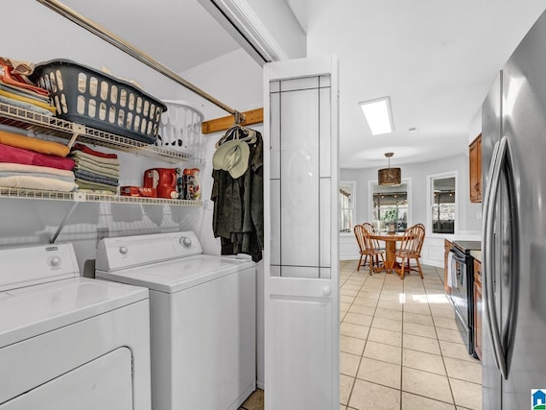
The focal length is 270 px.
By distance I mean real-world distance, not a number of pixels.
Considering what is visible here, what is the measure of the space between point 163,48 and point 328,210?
1.85m

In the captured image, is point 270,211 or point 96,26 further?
point 270,211

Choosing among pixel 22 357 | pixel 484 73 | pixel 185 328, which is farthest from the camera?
pixel 484 73

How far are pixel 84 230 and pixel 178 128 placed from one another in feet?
3.05

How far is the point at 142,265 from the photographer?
5.63 feet

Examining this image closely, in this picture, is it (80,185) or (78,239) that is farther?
(78,239)

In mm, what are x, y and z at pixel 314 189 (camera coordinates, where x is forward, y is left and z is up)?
(1481, -229, 84)

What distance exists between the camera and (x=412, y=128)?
3.90 m

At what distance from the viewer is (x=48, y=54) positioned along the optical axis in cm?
163

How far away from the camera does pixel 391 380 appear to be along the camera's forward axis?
199 centimetres

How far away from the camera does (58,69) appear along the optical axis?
1.29 metres

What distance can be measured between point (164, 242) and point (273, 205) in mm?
910

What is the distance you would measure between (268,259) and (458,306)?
2.37 meters

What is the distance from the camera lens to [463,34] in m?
1.85

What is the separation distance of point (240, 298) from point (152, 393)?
0.65 meters

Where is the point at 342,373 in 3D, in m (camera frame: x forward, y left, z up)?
(2.11, -0.55, -1.32)

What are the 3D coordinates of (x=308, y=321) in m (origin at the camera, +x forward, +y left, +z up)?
(1.45, -0.19, -0.63)

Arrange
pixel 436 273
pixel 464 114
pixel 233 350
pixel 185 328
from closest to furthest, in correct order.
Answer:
pixel 185 328 < pixel 233 350 < pixel 464 114 < pixel 436 273

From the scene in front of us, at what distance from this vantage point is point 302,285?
57.6 inches

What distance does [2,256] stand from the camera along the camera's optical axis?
4.05 feet

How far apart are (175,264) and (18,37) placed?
1.53m

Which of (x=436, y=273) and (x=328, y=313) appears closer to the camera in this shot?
(x=328, y=313)

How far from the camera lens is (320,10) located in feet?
5.45
